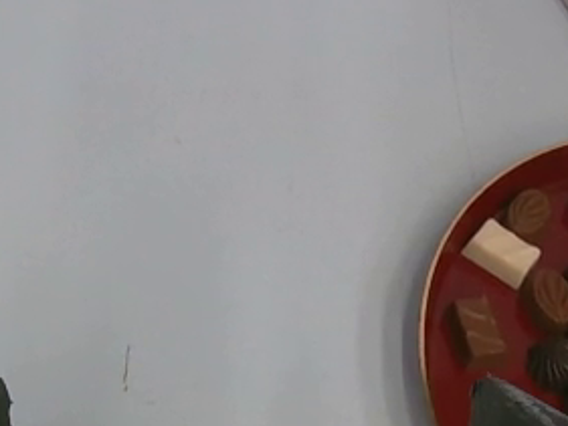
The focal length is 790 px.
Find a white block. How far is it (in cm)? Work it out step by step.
Location: (494, 249)
Edge pixels: (475, 235), (527, 270)
Span in pixels = √((527 - 475)² + (270 - 235)²) = 63 px
Actual span ≈ 3.2 cm
Depth = focal length × actual span / span in pixels = 790 × 3.2 / 63 = 40.1 cm
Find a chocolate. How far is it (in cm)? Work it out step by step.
Location: (556, 360)
Edge pixels: (556, 338), (556, 390)
Span in pixels = 390 - 338 = 52 px
Actual span ≈ 2.6 cm
Depth = focal length × actual span / span in pixels = 790 × 2.6 / 52 = 39.5 cm
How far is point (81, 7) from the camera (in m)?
0.51
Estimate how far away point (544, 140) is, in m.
0.48
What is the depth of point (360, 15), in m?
0.52
